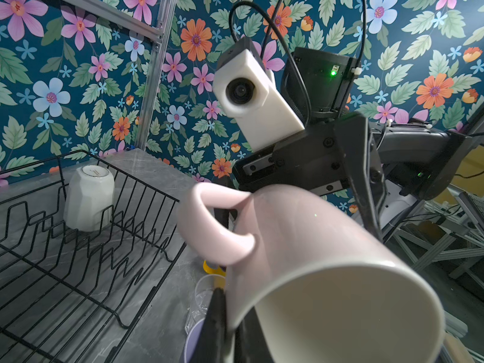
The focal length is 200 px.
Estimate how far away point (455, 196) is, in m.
0.600
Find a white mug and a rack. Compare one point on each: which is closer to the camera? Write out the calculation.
White mug: at (90, 189), depth ≈ 38.3 cm
Rack: at (56, 289), depth ≈ 34.0 cm
Compare the depths: 34.0 < 38.3
Closer: rack
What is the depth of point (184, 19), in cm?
69.3
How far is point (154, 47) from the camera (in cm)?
72.2
